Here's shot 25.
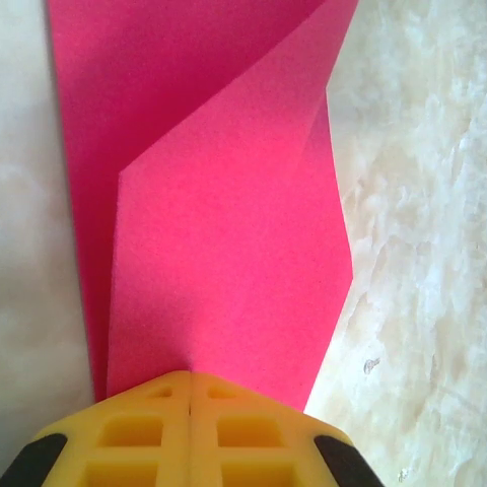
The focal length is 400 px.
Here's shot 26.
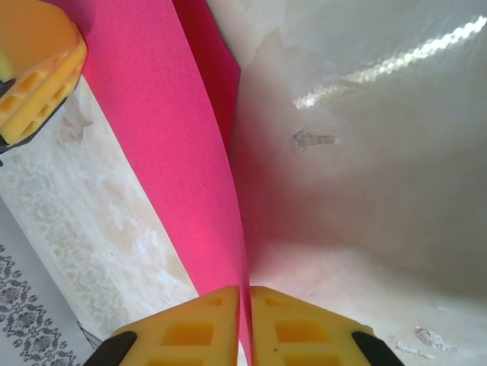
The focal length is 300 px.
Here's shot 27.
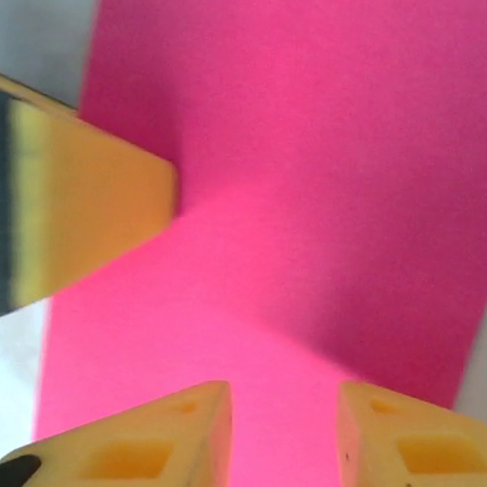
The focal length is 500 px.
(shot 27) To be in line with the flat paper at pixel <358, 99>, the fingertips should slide 14 mm to the right.
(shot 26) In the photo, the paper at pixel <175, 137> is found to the left of the gripper.
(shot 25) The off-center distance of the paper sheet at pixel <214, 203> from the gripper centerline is 6 mm to the right.
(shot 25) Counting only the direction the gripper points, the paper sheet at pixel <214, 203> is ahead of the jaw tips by 25 mm.
